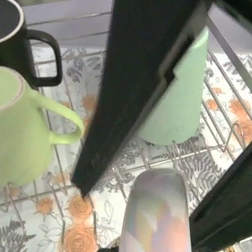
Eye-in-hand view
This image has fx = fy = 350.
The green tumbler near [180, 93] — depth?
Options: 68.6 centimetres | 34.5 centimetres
34.5 centimetres
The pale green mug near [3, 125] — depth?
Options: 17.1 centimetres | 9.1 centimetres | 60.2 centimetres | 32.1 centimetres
32.1 centimetres
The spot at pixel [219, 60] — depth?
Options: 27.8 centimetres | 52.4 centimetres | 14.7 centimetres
52.4 centimetres
